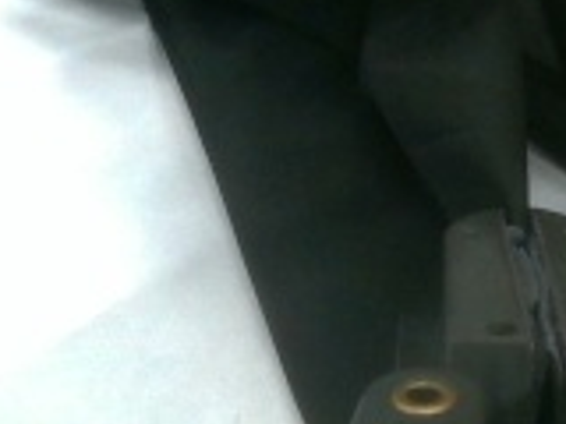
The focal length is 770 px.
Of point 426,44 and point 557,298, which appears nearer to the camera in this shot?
point 557,298

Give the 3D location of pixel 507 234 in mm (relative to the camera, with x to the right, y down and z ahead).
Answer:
(34, 3, 112)

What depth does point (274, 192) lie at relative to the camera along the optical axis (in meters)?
0.171

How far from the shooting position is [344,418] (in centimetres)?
13.7

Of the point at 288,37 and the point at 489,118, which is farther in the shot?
the point at 288,37

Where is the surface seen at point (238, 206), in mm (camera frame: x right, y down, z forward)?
(-8, -1, 170)

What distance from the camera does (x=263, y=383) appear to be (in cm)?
15.0

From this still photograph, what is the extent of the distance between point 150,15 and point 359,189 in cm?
7.2

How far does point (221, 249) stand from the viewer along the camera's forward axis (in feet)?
0.556

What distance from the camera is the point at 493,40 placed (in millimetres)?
159

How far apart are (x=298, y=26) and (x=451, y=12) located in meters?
0.042

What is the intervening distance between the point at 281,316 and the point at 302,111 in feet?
0.167

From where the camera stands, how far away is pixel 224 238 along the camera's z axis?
171 mm

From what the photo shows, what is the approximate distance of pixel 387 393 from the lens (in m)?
0.072

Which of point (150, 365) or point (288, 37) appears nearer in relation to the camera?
point (150, 365)

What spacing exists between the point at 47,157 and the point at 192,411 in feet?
0.210

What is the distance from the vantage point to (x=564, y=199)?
197 millimetres

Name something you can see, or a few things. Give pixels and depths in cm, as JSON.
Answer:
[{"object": "pinched cloth", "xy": [454, 107], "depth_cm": 15.3}]
